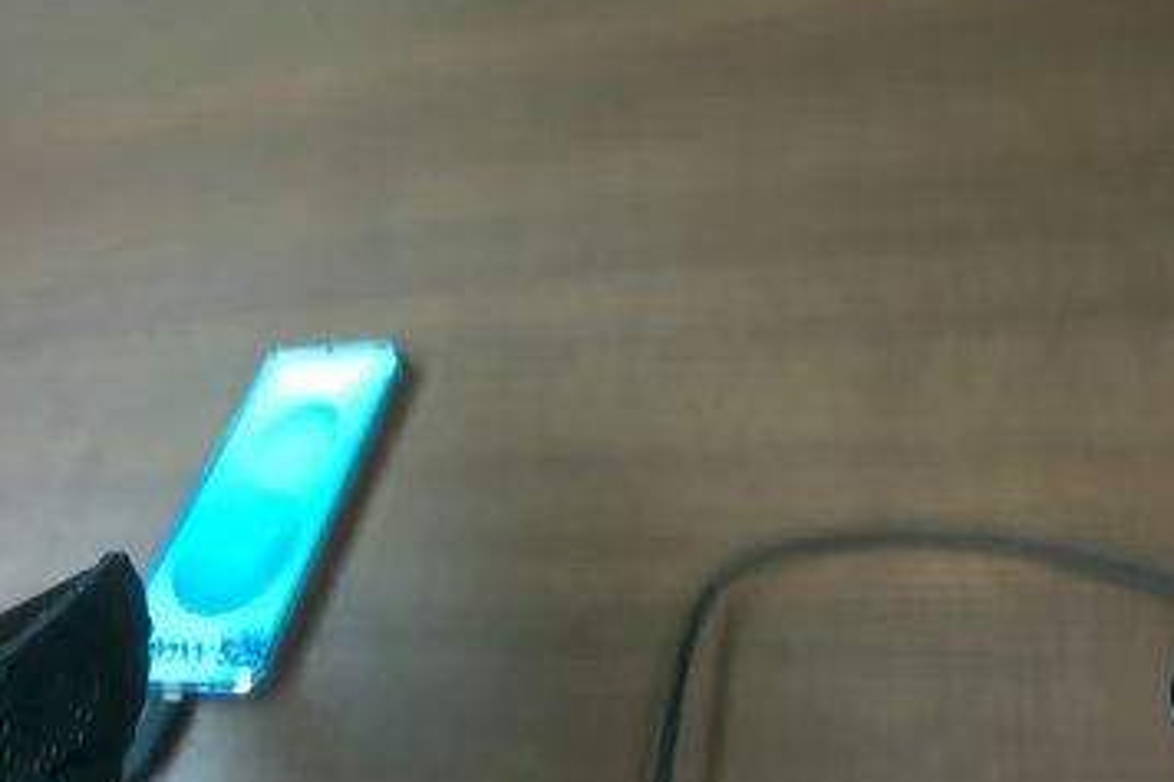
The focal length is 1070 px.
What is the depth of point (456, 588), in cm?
35.5
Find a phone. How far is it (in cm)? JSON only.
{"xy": [268, 513], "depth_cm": 39.3}
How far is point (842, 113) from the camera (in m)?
0.498
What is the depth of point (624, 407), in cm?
39.7
